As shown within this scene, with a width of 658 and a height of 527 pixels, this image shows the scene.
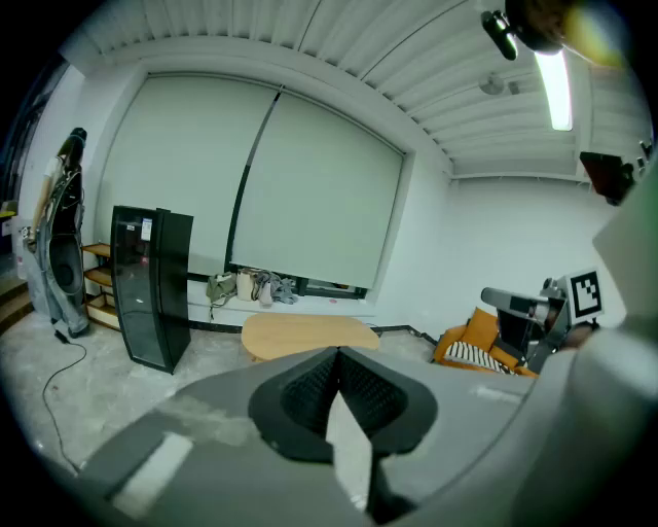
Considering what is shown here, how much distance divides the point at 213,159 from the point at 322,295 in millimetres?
1857

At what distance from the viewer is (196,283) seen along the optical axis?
1.25 m

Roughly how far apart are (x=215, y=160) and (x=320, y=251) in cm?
139.9

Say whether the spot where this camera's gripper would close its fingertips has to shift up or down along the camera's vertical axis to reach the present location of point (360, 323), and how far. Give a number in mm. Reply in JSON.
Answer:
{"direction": "down", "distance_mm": 421}

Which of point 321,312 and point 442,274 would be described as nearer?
point 321,312

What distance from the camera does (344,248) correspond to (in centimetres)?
176.4

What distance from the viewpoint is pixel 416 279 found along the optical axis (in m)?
2.03

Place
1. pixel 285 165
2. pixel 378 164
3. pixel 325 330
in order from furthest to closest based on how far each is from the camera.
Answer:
1. pixel 378 164
2. pixel 285 165
3. pixel 325 330

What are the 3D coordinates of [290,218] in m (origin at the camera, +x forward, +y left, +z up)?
(1.488, 0.424, 0.505)

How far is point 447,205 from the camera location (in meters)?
1.95

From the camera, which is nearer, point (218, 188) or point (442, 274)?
point (218, 188)

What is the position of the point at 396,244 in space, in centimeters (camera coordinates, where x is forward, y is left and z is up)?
(178.4, -76.6, 29.6)

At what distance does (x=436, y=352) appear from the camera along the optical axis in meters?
1.35

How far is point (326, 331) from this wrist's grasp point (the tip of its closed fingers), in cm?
102.9

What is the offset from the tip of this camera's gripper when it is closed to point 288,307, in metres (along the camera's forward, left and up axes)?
(1.315, 0.429, -0.311)

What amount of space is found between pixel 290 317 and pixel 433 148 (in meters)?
2.69

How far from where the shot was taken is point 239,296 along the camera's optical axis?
4.218 ft

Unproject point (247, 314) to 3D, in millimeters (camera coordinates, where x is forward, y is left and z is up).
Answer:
(1289, 781, -416)

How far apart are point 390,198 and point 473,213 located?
3.993ft

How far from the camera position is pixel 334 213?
1.64 meters

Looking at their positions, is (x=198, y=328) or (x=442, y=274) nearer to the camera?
(x=198, y=328)

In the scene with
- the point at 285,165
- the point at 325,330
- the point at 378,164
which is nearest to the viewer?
the point at 325,330

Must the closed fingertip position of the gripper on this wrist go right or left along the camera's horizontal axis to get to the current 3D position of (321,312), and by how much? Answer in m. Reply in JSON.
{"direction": "left", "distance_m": 0.122}

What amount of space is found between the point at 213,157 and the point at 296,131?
0.86m

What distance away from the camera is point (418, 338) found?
2004 mm

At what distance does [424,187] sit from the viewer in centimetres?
176.6

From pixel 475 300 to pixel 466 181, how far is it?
1.70 meters
